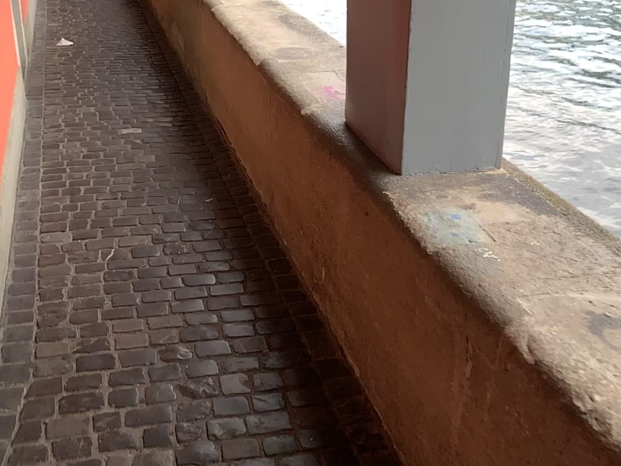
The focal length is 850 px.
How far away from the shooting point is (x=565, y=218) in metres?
1.95

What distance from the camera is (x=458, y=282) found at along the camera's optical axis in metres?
1.69

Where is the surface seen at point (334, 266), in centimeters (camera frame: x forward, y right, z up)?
(249, 7, -10)

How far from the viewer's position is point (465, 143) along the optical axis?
85.5 inches

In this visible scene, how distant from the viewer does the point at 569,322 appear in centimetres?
152

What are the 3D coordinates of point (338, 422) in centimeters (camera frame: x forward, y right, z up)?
(220, 7, -48)

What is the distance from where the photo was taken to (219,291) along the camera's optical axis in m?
2.83

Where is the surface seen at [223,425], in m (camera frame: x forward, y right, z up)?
(2.16, -0.22, -0.49)

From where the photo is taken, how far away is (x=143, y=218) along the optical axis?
3.37 meters

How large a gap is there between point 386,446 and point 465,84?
0.92m

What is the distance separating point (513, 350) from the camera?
57.9 inches

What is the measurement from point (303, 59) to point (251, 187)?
631 millimetres

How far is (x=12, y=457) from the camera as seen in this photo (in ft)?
6.64

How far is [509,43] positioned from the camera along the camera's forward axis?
2.10 m

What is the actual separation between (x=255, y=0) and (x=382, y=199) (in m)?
2.75

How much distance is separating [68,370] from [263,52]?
160 centimetres

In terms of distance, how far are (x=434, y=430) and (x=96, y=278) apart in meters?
1.45
